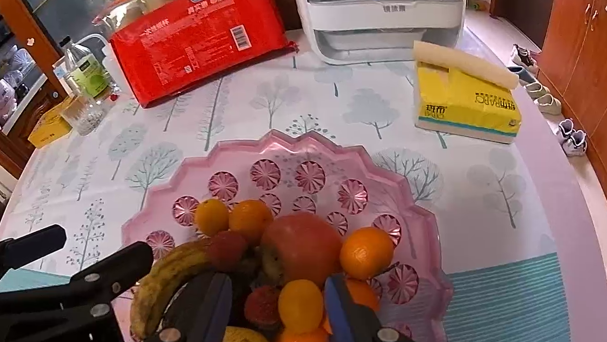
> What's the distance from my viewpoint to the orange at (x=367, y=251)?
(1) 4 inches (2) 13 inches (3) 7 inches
3
